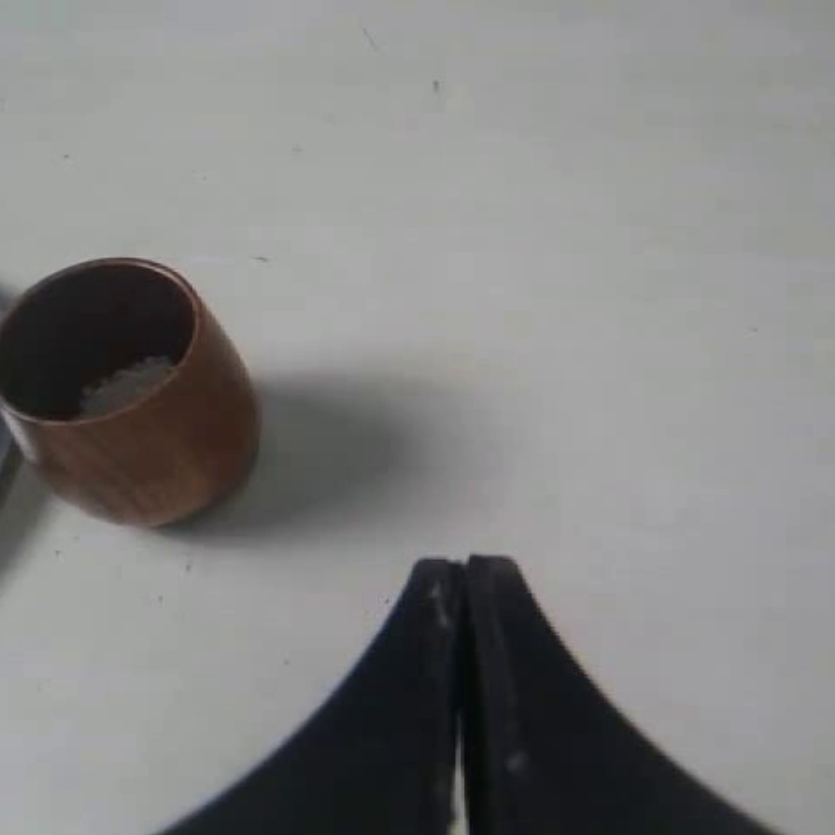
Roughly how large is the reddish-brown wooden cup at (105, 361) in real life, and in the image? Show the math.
Physical span ≈ 9.0 cm
Opposite edges: (56, 274), (192, 512)
Apparent span = √((192 − 56)² + (512 − 274)²) = 274 px
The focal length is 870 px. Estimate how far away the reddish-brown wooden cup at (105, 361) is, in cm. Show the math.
Distance from the camera = focal length × physical span / apparent span = 870 × 9.0 / 274 = 28.6 cm
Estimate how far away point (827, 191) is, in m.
0.409
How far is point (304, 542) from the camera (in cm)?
31.6
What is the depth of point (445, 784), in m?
0.068
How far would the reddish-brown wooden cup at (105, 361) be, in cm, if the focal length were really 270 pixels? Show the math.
Distance from the camera = focal length × physical span / apparent span = 270 × 9.0 / 274 = 8.9 cm
